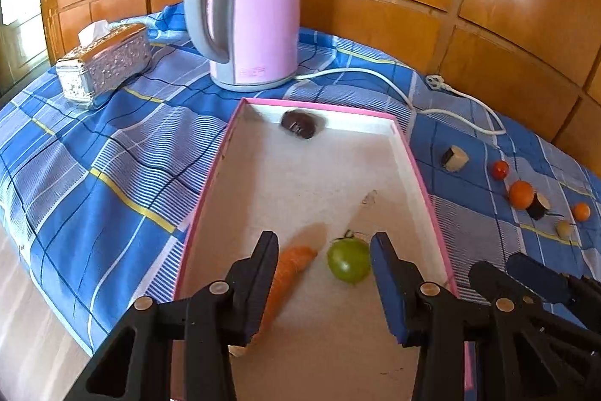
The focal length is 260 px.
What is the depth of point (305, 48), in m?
0.49
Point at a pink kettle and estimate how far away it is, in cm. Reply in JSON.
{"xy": [257, 9], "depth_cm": 27.8}
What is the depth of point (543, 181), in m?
0.34
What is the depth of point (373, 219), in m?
0.23
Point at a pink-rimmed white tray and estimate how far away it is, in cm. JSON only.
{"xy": [411, 168], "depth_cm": 25.0}
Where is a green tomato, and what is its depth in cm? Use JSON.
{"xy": [350, 260], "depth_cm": 16.7}
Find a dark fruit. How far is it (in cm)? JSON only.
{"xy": [302, 124], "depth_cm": 27.9}
